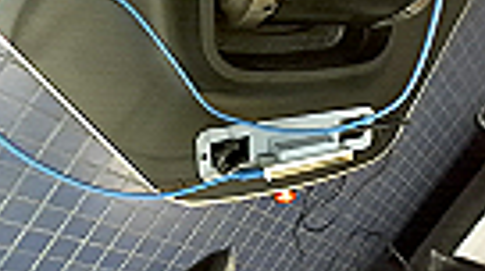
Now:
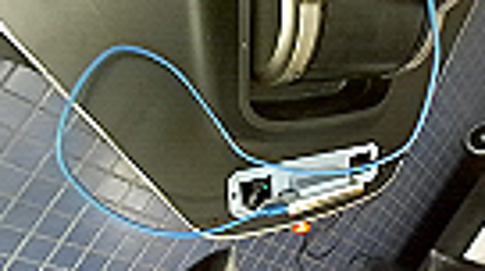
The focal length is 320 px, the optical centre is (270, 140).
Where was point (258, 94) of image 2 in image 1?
[235, 44]
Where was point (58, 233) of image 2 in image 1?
[40, 196]
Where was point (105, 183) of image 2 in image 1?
[87, 146]
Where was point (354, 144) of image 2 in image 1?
[346, 106]
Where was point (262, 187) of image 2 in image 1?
[233, 148]
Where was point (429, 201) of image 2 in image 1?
[436, 178]
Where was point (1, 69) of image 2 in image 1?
out of view
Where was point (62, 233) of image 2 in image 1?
[44, 196]
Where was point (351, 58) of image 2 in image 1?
out of view
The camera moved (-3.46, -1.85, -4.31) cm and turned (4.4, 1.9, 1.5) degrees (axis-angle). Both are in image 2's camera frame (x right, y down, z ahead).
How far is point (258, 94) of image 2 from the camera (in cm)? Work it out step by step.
Same point in image 1: (235, 44)
Lens distortion: small
Corrected for the turn = (235, 44) rotated by (-4.4, -1.9, -1.5) degrees = (223, 71)
Parallax in x = 223 - 258 = -35 px
Pixels from centre = 223 - 270 = -47 px
Depth = (focal length · move right - pixels from centre · move ahead) / parallax = (320 · (-3.46) - (-47) · (-4.31)) / (-35) = (-1107.2 - 202.57) / (-35) = -1309.77 / (-35) = 37.4 cm
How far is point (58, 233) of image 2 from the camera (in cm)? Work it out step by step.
Same point in image 1: (40, 196)
Lens distortion: small
Corrected for the turn = (40, 196) rotated by (-4.4, -1.9, -1.5) degrees = (21, 230)
Parallax in x = 21 - 58 = -37 px
Pixels from centre = 21 - 270 = -249 px
Depth = (focal length · move right - pixels from centre · move ahead) / parallax = (320 · (-3.46) - (-249) · (-4.31)) / (-37) = (-1107.2 - 1073.19) / (-37) = -2180.39 / (-37) = 58.9 cm
